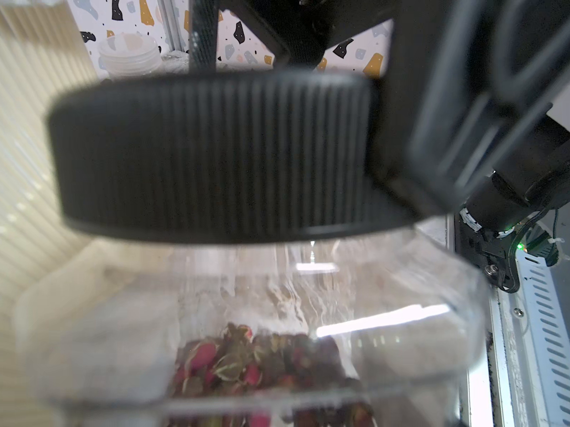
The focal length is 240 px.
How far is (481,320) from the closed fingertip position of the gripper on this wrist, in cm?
31.1

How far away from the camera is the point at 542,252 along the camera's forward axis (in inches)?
14.06

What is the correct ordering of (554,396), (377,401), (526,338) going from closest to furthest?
(377,401) → (554,396) → (526,338)

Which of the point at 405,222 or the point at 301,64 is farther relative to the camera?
the point at 301,64

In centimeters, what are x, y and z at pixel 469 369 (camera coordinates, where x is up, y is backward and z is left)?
(-15.3, -25.7, -19.3)

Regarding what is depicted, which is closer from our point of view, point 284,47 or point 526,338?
point 284,47

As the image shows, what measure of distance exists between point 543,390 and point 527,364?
2.2 cm

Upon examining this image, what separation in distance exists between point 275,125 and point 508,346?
0.38 metres

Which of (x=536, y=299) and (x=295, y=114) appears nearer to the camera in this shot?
(x=295, y=114)

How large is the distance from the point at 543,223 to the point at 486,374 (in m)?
0.24

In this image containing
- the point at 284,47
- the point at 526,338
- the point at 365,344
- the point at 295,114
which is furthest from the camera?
the point at 526,338

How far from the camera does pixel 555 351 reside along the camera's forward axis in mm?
280

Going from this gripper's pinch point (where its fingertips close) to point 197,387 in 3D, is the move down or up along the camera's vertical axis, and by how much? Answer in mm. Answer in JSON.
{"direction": "down", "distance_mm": 23}

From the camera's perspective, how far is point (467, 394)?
244 mm

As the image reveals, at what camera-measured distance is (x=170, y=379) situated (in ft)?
0.24

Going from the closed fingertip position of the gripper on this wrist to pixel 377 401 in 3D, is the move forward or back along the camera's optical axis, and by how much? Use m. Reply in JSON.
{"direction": "back", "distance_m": 0.022}

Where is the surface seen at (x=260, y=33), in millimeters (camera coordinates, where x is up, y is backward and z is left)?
(70, -102, 11)

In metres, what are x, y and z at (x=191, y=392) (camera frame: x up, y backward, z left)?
(-0.076, -0.104, 0.042)

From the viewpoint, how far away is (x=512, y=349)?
0.908ft

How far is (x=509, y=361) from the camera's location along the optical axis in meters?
0.27

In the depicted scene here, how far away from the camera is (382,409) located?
68 millimetres

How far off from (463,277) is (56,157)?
1.269ft

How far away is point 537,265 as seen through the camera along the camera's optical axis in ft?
1.14

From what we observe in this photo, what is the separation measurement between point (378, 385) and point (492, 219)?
383 mm

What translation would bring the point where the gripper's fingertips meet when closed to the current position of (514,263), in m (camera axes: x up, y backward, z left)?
(-0.009, -0.240, -0.309)

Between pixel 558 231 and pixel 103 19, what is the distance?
0.90 metres

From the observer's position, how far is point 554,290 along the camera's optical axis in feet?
1.07
